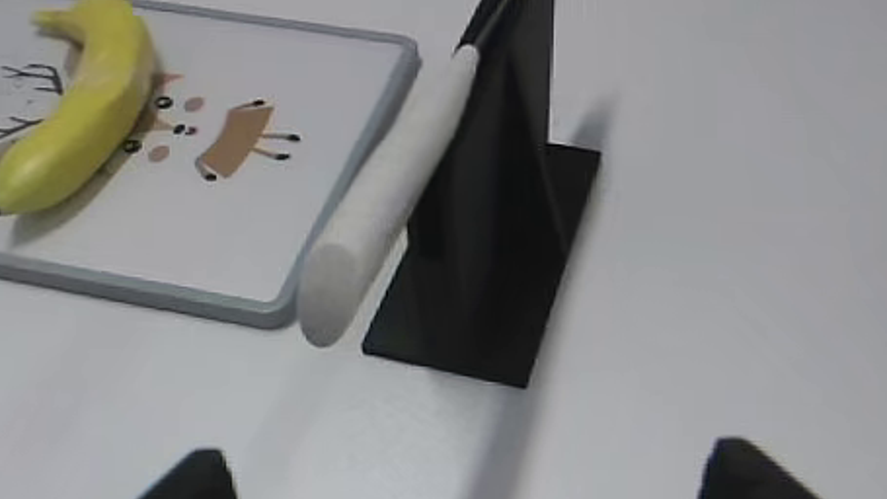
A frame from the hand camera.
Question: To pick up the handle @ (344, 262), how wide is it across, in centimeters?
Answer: ~1.9 cm

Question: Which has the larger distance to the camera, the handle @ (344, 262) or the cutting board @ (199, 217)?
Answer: the cutting board

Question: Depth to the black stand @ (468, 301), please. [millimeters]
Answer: ~406 mm

